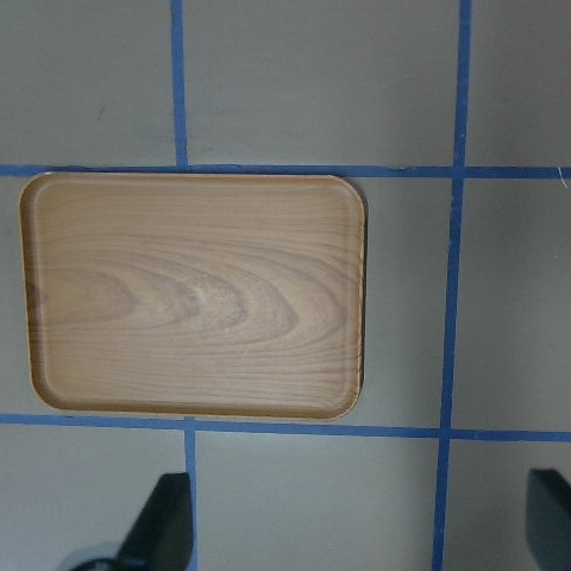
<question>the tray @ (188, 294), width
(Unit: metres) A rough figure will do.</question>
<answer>Something like 0.31 metres.</answer>
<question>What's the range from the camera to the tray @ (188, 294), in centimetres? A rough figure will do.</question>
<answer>About 50 centimetres from the camera.</answer>
